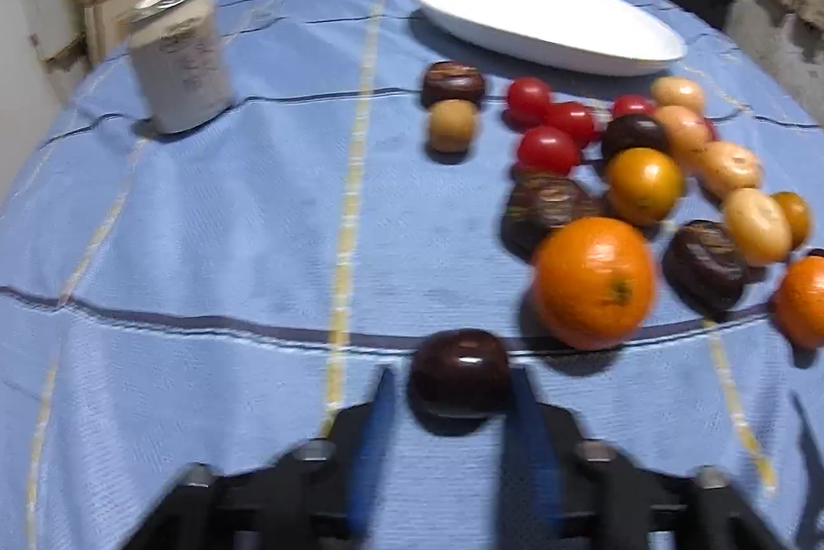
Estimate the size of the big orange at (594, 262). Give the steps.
True span ≈ 4.4 cm
Endpoints: (594, 216), (594, 349)
Apparent span = 349 - 216 = 133 px
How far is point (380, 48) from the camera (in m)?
0.271
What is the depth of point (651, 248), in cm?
17.2
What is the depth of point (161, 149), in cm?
19.6
